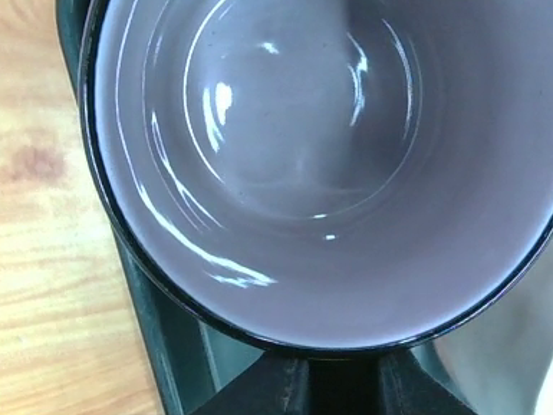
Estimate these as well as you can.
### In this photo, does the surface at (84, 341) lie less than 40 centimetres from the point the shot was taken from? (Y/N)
Y.

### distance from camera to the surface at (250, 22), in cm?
12.5 centimetres.

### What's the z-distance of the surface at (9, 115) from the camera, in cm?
18.5 centimetres.

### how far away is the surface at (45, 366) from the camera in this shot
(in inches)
7.9 inches.

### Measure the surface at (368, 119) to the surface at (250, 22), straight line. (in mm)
34 millimetres.

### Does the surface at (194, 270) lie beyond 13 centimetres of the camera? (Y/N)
N.

